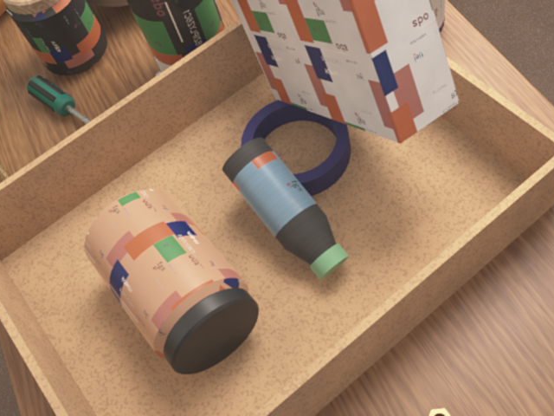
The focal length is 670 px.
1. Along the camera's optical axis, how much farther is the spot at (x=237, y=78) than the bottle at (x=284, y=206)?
12.9 centimetres
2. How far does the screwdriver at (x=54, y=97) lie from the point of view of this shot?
68.3 centimetres
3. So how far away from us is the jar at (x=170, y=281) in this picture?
47.8 centimetres
